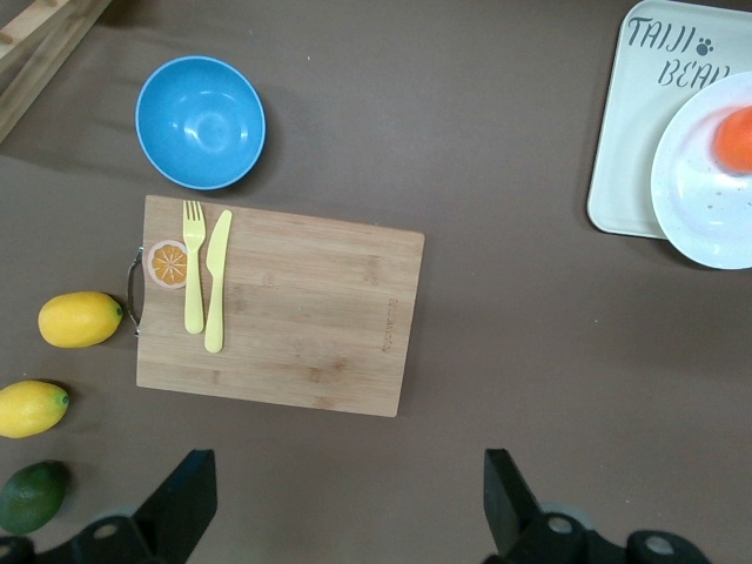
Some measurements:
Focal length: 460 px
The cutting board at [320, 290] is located 0.395 metres from the end effector's fingertips.
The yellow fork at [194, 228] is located 0.437 metres from the end effector's fingertips.
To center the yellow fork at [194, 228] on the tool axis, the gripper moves 0.206 metres to the left and 0.098 metres up.
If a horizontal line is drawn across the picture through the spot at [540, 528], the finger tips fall above it.
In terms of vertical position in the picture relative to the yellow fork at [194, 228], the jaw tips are further down.
